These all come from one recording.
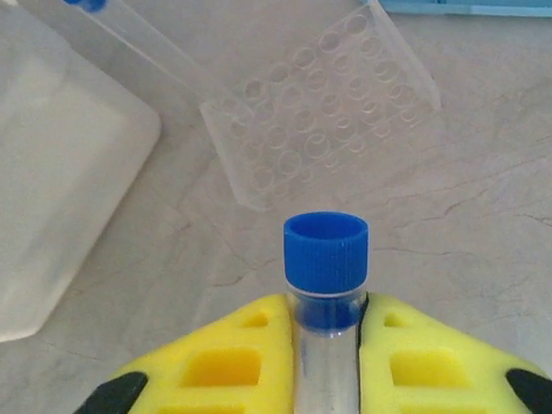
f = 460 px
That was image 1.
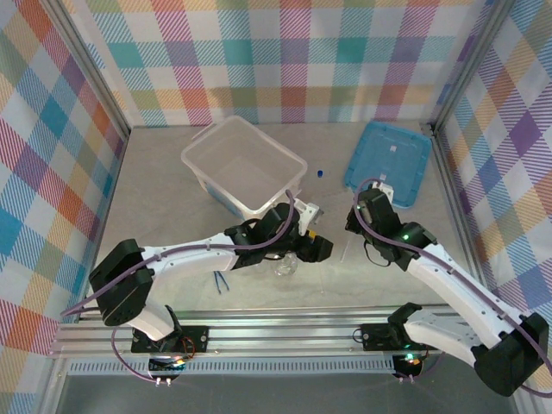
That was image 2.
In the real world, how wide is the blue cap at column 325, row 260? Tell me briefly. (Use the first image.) In reality, the blue cap at column 325, row 260 is 1.5 cm wide.
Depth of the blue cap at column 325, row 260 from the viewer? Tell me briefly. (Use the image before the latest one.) The blue cap at column 325, row 260 appears at a camera distance of 7.9 cm.
